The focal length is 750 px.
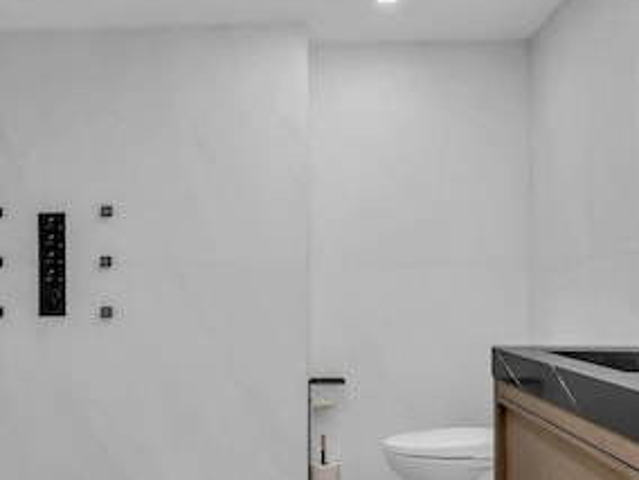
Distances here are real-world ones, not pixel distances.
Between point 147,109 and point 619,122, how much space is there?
201cm

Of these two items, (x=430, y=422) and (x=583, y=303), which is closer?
(x=583, y=303)

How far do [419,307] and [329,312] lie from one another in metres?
0.44

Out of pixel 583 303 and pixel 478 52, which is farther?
pixel 478 52

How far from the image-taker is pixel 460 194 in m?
3.78

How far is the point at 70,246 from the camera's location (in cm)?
345

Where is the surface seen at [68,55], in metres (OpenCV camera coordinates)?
(-1.18, -0.86, 3.51)

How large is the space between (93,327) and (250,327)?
2.41 feet

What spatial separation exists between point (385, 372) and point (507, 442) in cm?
150

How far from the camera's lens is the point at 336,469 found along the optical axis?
11.7ft

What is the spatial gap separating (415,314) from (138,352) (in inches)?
53.2

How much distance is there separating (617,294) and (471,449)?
0.81m

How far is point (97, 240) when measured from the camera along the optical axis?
3.46 m

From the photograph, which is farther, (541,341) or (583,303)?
(541,341)

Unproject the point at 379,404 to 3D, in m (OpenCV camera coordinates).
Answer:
(0.29, 0.81, 3.70)

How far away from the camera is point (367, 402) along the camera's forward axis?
3695 mm

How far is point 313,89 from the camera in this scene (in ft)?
12.4

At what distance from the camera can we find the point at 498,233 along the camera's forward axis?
3777 mm

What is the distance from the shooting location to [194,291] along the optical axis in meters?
3.44

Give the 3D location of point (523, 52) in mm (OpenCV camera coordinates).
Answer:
(986, -905, 3829)

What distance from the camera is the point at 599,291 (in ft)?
9.34
